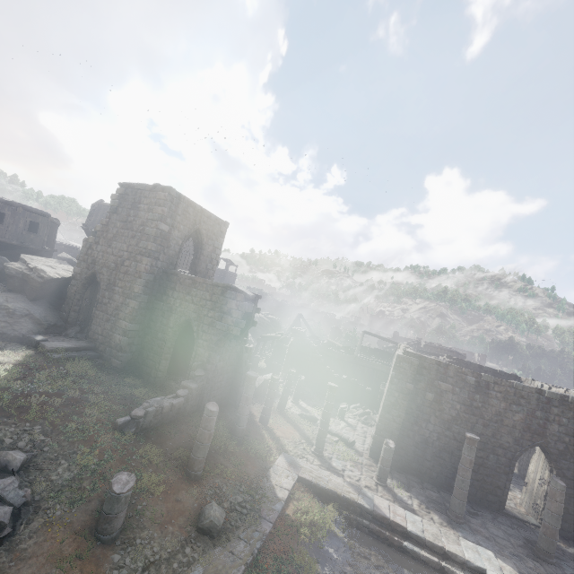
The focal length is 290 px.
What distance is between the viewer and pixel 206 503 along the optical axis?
32.0 feet

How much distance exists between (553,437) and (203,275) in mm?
22318

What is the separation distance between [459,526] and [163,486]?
13.2 m

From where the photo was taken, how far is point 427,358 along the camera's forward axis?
56.9 ft

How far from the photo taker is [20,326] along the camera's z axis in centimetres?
1555

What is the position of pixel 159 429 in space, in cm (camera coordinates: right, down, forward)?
(-531, 590, 1191)

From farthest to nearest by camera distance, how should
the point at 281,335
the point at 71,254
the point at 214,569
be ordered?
1. the point at 71,254
2. the point at 281,335
3. the point at 214,569

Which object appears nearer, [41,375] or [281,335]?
[41,375]

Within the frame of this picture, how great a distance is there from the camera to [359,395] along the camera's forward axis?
27.4 metres

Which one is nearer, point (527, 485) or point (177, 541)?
point (177, 541)

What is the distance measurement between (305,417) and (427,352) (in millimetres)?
22177

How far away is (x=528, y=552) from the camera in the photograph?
12484 millimetres

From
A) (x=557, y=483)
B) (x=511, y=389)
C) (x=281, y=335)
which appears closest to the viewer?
(x=557, y=483)

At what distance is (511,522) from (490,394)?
6.14 meters

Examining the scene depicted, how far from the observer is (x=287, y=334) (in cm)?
3756

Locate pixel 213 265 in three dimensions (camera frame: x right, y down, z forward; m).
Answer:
(-5.39, -1.54, 20.92)

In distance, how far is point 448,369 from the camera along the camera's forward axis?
1694cm

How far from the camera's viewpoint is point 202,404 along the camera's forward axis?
48.5ft

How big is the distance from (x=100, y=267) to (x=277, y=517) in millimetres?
15947

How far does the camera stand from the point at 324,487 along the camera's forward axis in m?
12.7

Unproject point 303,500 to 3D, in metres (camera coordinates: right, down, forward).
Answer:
(0.69, 8.91, 12.01)

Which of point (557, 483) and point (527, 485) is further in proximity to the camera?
point (527, 485)

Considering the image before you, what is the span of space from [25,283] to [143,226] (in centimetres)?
828
